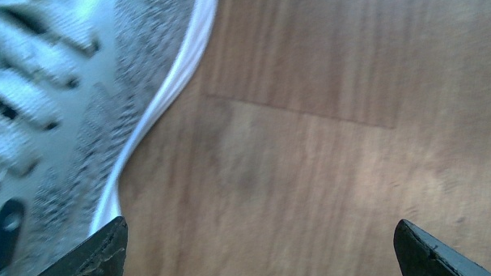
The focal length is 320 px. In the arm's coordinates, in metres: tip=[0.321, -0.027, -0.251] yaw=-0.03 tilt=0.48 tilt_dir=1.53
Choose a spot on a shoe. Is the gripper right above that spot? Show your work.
Shoe: pixel (73, 80)
Spot straight below the gripper: (246, 189)
Error right in the picture ≈ -0.057 m
Error up in the picture ≈ 0.044 m
Picture right, in the arm's axes = (cos(yaw), sin(yaw)) = (cos(-0.03), sin(-0.03)) = (1.000, -0.030)
Picture up, in the arm's axes = (-sin(yaw), cos(yaw)) = (0.030, 1.000)
Move = error right × picture right + error up × picture up = -0.057 × (1.000, -0.030) + 0.044 × (0.030, 1.000) = (-0.056, 0.046) m
New position = tip + move = (0.321, -0.027) + (-0.056, 0.046) = (0.265, 0.019) m
Length of the move = √((-0.056)² + 0.046²) = 0.072 m
Lined up (within 0.02 m)? 0.072 ≥ 0.02, so no
